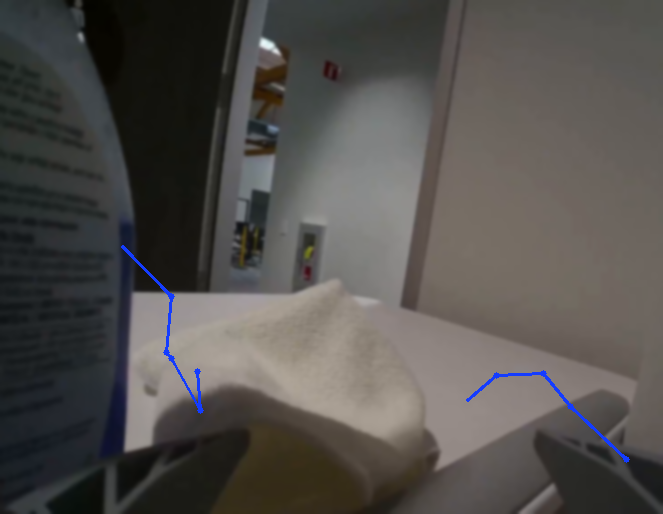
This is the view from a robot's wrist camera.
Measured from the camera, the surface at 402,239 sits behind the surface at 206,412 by two hundred seventy-one centimetres.
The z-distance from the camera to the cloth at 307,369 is twenty-one centimetres.
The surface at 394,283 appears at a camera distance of two hundred eighty-eight centimetres.
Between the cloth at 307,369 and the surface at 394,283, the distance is two hundred seventy-one centimetres.
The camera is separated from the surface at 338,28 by three hundred forty-eight centimetres.
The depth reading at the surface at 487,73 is seventy-two centimetres.
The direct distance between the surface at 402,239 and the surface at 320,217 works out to ninety-one centimetres.
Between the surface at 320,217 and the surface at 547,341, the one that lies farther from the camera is the surface at 320,217.
